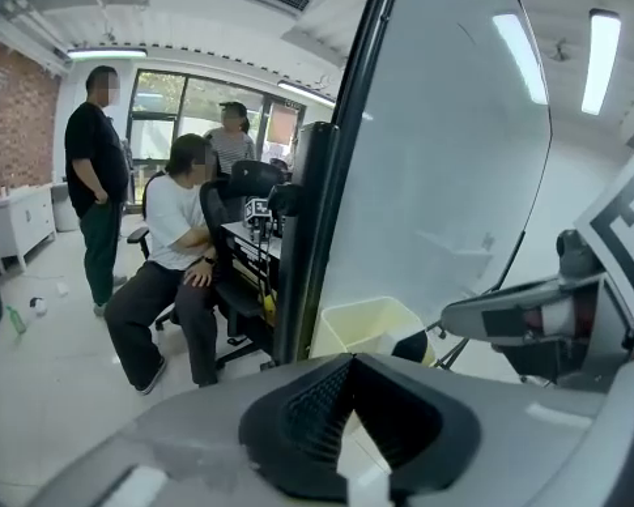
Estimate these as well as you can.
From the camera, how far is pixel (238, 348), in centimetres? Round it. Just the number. 121
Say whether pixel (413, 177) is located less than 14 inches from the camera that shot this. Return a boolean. true
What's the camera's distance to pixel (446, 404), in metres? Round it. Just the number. 0.05
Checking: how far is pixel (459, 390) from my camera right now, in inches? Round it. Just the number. 2
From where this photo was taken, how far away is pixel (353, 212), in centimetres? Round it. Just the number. 17
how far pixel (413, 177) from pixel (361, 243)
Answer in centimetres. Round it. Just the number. 9
